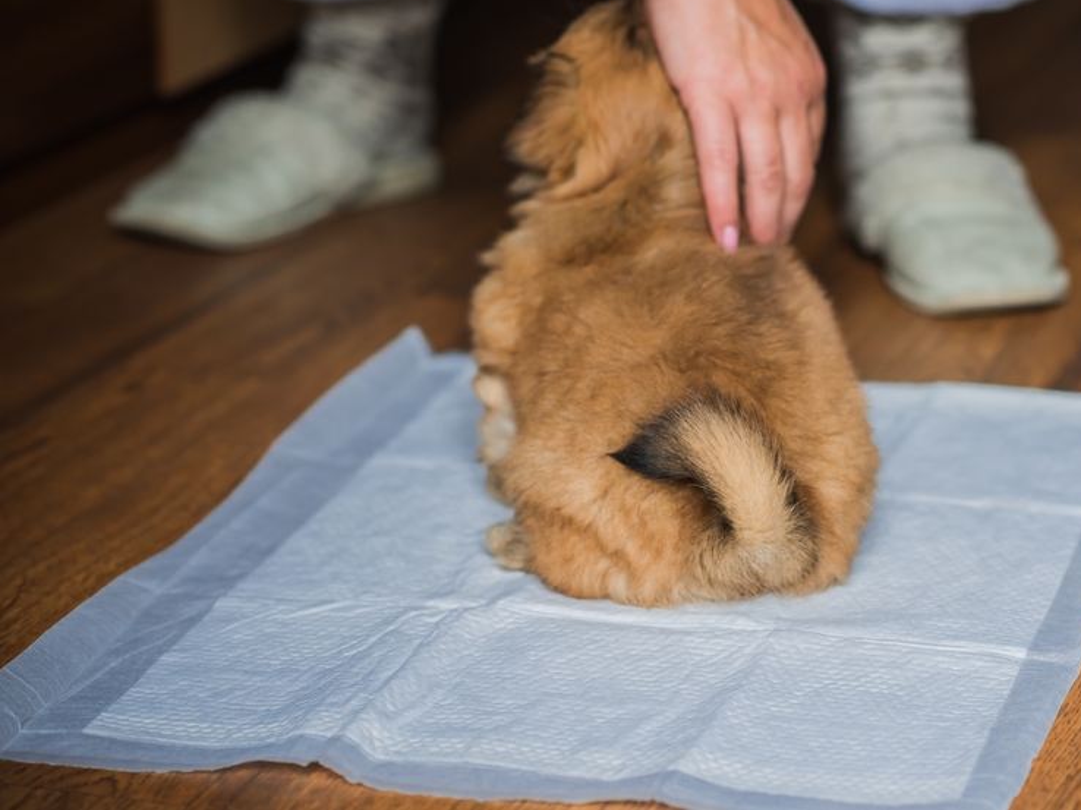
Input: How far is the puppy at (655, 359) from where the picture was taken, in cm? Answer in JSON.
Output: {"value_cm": 99}
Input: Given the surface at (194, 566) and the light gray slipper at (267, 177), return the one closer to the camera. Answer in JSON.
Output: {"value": "surface at (194, 566)"}
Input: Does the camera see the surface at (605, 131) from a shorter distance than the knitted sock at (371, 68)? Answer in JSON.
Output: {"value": true}
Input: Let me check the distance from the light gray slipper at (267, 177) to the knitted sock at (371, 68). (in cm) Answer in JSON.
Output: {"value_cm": 11}
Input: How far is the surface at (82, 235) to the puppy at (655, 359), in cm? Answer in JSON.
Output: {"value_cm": 62}
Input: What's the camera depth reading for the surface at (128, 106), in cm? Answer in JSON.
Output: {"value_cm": 168}
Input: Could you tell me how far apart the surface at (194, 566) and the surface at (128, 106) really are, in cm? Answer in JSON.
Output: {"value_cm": 70}
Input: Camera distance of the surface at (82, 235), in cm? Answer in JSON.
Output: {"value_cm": 146}
